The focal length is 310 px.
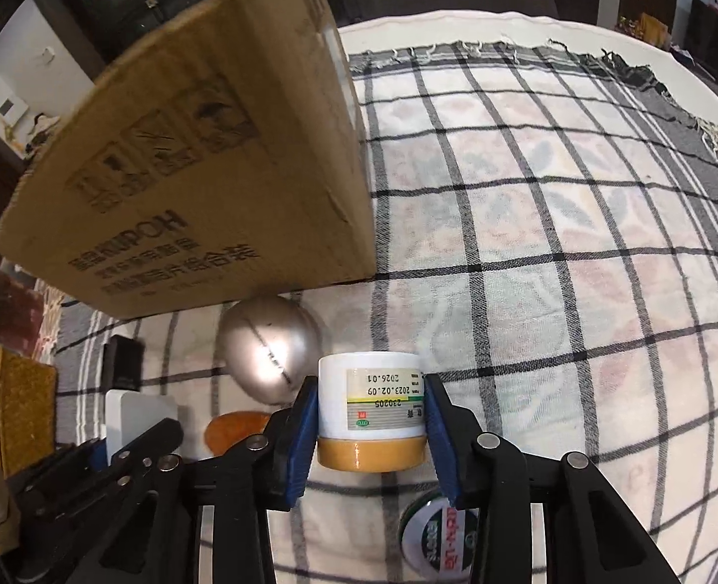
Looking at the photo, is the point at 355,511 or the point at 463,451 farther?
the point at 355,511

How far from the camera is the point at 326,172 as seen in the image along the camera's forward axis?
93 millimetres

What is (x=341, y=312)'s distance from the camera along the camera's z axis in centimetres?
16.8

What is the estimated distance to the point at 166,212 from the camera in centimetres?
9.7

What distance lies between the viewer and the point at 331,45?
11.3cm

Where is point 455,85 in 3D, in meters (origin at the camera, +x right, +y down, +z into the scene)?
(0.089, -0.196, 0.232)

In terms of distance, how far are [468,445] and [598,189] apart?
0.198 m

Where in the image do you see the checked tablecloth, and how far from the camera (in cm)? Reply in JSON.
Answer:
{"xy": [565, 210], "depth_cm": 15.8}

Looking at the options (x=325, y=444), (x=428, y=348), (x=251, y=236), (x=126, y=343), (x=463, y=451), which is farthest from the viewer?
(x=126, y=343)

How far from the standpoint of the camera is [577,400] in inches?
4.64

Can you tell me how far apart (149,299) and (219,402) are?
84 millimetres

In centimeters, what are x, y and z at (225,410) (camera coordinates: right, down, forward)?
(-8.1, 6.9, 16.2)

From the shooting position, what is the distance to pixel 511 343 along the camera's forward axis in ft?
0.456

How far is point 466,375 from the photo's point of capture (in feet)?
0.455

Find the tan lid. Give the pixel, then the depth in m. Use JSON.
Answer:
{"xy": [371, 454], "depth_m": 0.083}

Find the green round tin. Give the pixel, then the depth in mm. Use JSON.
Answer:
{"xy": [440, 542], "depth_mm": 95}

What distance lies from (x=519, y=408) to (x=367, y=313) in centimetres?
9.3

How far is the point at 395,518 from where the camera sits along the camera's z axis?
0.389 ft

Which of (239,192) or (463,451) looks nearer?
(463,451)

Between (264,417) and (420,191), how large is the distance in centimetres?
16.2
